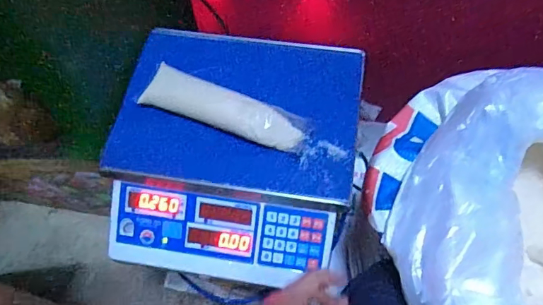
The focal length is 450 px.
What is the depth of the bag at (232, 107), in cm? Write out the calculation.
Edge pixels: (148, 84), (306, 137)
Actual span ≈ 20.7 cm
Apparent span = √((306 − 148)² + (137 − 84)²) = 167 px
Distance from the camera = focal length × actual span ÷ apparent span = 450 × 20.7 ÷ 167 = 55.8 cm
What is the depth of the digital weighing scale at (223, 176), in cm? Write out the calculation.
Edge pixels: (99, 160), (354, 160)
Actual span ≈ 32.6 cm
Apparent span = 354 − 99 = 255 px
Distance from the camera = focal length × actual span ÷ apparent span = 450 × 32.6 ÷ 255 = 57.5 cm
